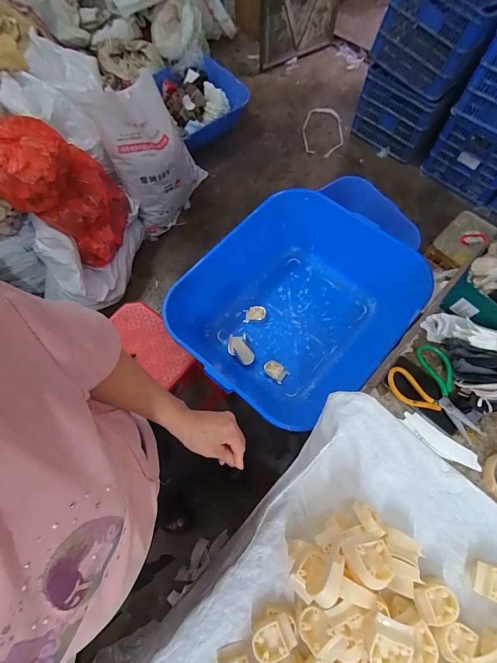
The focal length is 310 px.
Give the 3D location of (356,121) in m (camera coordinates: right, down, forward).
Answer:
(0.645, -1.235, 1.989)

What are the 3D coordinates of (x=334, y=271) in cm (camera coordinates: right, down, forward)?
(27.5, -18.4, 102.2)

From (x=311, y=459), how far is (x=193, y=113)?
1870 mm

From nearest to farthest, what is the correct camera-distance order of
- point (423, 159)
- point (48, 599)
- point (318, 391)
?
point (48, 599) → point (318, 391) → point (423, 159)

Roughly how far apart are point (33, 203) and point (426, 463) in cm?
143.7

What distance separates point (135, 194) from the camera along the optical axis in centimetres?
149.5

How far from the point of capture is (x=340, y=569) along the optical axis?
386 millimetres

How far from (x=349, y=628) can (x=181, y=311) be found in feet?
2.351

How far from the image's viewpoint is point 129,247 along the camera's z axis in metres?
1.552

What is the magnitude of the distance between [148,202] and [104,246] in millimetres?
314

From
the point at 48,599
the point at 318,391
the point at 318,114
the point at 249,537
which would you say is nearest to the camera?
the point at 48,599

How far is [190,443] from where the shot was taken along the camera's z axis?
0.426m

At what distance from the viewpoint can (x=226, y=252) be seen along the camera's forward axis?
919 mm

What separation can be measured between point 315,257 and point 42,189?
97.1cm

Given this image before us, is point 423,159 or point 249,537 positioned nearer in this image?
point 249,537

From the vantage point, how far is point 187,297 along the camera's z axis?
0.869 meters

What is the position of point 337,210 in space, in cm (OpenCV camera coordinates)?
(26.0, -34.3, 94.1)

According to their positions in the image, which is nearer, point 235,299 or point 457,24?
point 235,299

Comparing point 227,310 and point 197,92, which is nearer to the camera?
point 227,310

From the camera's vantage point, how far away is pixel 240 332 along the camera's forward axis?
0.946 metres

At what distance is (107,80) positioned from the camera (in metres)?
1.774

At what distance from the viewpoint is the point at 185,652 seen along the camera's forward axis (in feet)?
1.429

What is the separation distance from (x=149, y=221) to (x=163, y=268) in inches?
9.21
